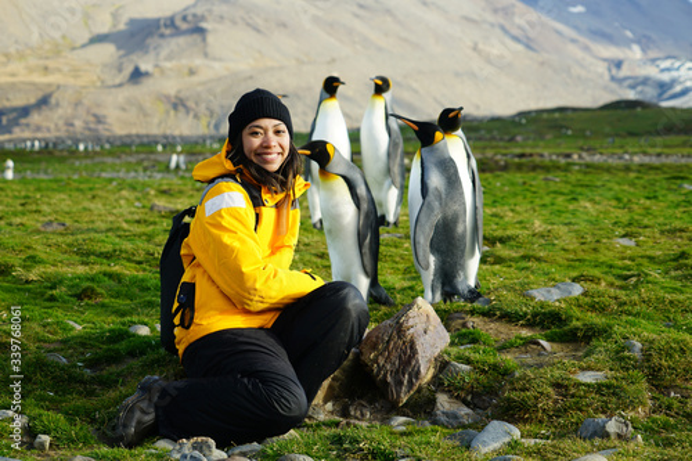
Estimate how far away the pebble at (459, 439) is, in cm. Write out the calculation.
Edge pixels: (444, 438), (474, 438)
Actual size ≈ 16.5 cm
Apparent size = 474 - 444 = 30 px
Focal length ≈ 650 px
Distance from the camera = focal length · actual size / apparent size = 650 · 16.5 / 30 = 357.5 cm
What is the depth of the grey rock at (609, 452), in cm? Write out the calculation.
Edge pixels: (598, 453), (618, 449)
Actual size ≈ 10.0 cm
Apparent size = √((618 - 598)² + (453 - 449)²) = 20 px
Distance from the camera = focal length · actual size / apparent size = 650 · 10.0 / 20 = 325.0 cm
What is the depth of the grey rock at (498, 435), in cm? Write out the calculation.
Edge pixels: (470, 449), (515, 426)
Actual size ≈ 27.2 cm
Apparent size = √((515 - 470)² + (449 - 426)²) = 51 px
Distance from the camera = focal length · actual size / apparent size = 650 · 27.2 / 51 = 346.7 cm
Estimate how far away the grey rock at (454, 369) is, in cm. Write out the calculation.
Edge pixels: (440, 375), (473, 368)
Actual size ≈ 22.5 cm
Apparent size = √((473 - 440)² + (375 - 368)²) = 34 px
Distance from the camera = focal length · actual size / apparent size = 650 · 22.5 / 34 = 430.1 cm
